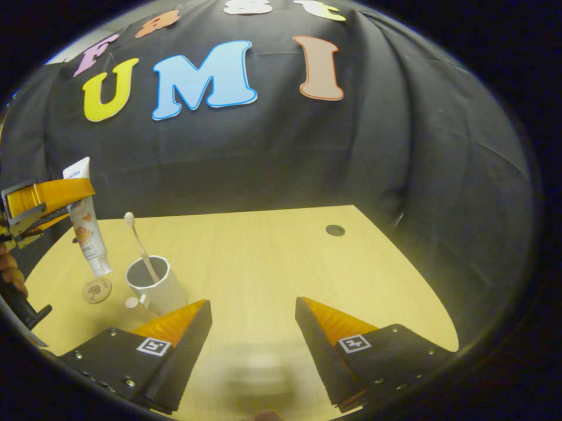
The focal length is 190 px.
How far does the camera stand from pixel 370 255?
0.404 m

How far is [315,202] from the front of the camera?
0.648 metres

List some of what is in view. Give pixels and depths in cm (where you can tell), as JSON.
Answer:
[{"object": "desktop", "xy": [288, 263], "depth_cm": 37.5}, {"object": "toothbrush", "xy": [147, 263]}, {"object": "toothpaste", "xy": [87, 234]}, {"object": "cup", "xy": [158, 288], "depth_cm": 20.4}, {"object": "coaster", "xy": [97, 290], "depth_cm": 22.1}]

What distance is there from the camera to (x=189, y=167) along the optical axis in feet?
1.786

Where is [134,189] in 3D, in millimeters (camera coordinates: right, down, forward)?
(-517, -104, 547)

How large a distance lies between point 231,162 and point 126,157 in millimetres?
391

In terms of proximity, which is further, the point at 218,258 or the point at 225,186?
the point at 225,186

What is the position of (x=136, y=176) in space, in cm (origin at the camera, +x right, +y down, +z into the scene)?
(-49.3, -15.4, 52.9)

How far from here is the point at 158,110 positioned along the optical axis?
44.7 cm

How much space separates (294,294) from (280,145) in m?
0.456

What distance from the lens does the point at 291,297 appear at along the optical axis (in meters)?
0.294

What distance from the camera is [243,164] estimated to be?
22.10 inches

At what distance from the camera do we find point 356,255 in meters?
0.401

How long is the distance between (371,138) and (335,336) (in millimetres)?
650

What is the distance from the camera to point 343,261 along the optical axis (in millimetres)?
385

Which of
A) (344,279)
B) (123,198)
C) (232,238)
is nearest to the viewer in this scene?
(344,279)

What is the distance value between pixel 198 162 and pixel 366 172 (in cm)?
54.9

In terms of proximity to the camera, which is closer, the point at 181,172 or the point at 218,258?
the point at 218,258
